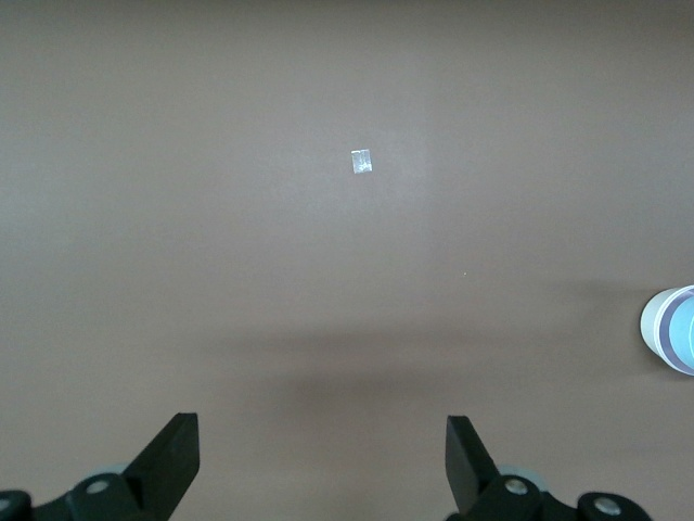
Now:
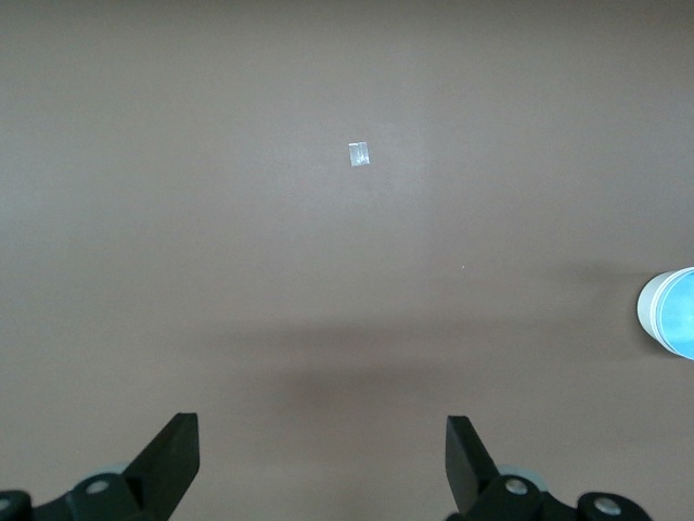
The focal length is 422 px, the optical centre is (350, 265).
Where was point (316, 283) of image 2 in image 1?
[316, 290]
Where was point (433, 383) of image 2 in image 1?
[432, 393]
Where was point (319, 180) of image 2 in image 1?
[322, 187]
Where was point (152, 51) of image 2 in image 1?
[159, 57]
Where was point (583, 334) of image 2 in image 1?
[585, 347]
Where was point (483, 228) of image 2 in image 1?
[485, 238]
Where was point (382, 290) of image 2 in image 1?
[382, 298]
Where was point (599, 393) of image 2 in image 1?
[600, 407]
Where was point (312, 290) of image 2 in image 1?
[313, 296]
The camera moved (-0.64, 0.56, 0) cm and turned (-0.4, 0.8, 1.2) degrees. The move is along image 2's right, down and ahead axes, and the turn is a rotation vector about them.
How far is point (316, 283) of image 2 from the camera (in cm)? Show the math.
Same point in image 1: (316, 290)
Lens distortion: small
With the camera's turn undone = (316, 290) rotated by (0.4, -0.8, -1.2) degrees = (311, 288)
Parallax in x = 311 - 316 = -5 px, too small to triangulate
Depth by eye ≈ 58.4 cm
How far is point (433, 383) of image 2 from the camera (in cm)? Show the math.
Same point in image 1: (432, 393)
Lens distortion: small
With the camera's turn undone = (432, 393) rotated by (0.4, -0.8, -1.2) degrees = (428, 388)
Parallax in x = 428 - 433 = -5 px, too small to triangulate
Depth by eye ≈ 59.6 cm
